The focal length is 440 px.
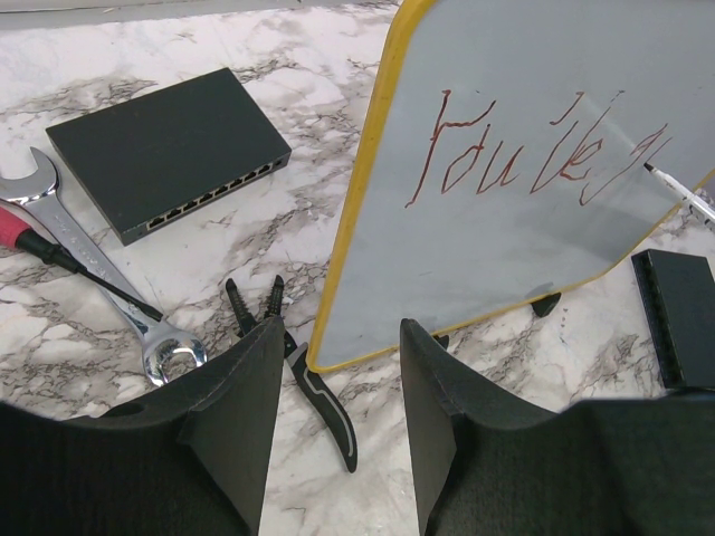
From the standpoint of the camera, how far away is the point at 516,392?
0.41 metres

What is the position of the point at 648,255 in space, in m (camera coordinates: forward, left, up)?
(0.510, -0.338, 0.022)

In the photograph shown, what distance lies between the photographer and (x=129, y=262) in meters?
0.33

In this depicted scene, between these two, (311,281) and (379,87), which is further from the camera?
(311,281)

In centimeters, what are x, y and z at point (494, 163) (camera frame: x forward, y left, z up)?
(20.9, -6.4, 5.2)

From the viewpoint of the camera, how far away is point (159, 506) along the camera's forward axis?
0.06 m

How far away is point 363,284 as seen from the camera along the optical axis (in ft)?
0.82

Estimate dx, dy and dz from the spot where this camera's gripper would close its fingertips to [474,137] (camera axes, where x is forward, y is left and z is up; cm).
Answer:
(3.7, -5.5, 7.6)

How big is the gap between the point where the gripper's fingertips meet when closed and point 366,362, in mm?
228

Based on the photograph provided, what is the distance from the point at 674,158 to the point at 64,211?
43.8 cm

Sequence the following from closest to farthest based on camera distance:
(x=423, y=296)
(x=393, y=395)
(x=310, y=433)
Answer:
(x=423, y=296) < (x=310, y=433) < (x=393, y=395)

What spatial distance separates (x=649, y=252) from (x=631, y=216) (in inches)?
7.76

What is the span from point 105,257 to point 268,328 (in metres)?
0.25

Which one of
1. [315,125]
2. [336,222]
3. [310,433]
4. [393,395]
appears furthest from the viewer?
[315,125]

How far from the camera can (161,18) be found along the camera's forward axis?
417mm

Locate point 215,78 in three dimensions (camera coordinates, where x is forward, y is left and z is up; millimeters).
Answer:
(386, 130, 173)

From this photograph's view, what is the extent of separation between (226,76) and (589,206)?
32.1 cm

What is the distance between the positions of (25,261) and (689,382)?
62.0cm

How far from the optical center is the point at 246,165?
0.37 meters

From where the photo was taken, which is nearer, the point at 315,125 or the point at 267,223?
the point at 267,223

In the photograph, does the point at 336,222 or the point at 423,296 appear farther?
the point at 336,222

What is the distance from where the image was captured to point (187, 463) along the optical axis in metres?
0.07

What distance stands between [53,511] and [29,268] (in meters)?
0.34

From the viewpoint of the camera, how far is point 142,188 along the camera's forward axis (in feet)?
1.09

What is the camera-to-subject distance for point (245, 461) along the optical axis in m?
0.10

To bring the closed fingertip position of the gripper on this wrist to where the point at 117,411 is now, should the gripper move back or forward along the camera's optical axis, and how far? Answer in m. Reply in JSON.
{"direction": "back", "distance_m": 0.074}

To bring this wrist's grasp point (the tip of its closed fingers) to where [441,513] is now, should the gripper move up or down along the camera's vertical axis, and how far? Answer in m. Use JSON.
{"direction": "down", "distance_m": 0.023}
